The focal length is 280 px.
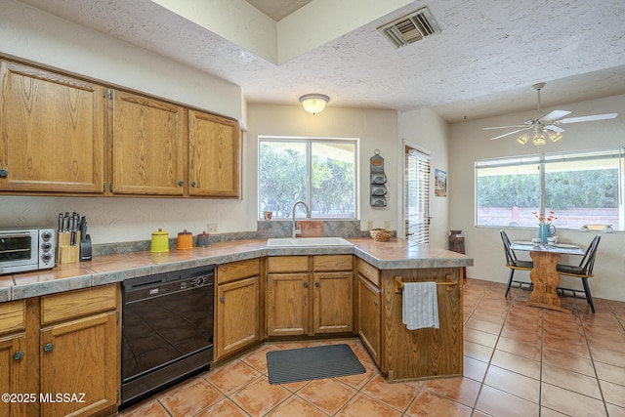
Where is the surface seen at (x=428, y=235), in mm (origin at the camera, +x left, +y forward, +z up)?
(-1785, 4328, -422)

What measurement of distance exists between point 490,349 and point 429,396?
1029mm

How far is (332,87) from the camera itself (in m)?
2.75

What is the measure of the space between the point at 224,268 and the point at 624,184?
5.12 meters

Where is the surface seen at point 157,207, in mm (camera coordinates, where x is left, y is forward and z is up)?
(1347, 2441, 8)

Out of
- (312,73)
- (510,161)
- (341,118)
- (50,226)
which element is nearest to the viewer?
(50,226)

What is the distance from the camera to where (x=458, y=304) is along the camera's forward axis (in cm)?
204

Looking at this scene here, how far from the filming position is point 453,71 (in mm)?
2426

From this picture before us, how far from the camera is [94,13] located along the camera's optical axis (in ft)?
5.55

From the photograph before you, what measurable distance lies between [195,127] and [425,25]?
1866 millimetres

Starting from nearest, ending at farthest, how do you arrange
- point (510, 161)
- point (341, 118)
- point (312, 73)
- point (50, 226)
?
point (50, 226), point (312, 73), point (341, 118), point (510, 161)

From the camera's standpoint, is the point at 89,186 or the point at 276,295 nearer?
the point at 89,186

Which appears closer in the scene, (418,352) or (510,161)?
(418,352)

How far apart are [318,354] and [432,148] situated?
356cm

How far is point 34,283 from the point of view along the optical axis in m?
1.36

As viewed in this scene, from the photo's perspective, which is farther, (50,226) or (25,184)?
(50,226)

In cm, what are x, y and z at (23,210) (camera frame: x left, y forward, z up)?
(186, 181, -1)

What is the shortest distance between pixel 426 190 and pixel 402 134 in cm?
113

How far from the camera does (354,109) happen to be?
3.34m

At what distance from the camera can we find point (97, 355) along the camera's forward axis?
158cm

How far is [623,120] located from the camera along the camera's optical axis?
372cm

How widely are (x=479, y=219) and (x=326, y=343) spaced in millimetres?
3770

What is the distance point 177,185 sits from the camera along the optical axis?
7.42 ft
